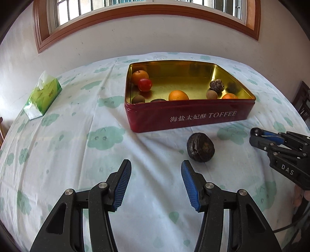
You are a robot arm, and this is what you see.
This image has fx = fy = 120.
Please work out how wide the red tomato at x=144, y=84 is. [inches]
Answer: 1.1 in
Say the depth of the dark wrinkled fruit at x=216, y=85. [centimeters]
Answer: 23.8 cm
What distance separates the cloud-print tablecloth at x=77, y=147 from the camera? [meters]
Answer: 0.160 m
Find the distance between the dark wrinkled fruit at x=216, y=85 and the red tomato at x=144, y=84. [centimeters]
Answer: 16.5 cm
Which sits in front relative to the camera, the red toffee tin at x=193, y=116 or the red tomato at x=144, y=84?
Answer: the red toffee tin
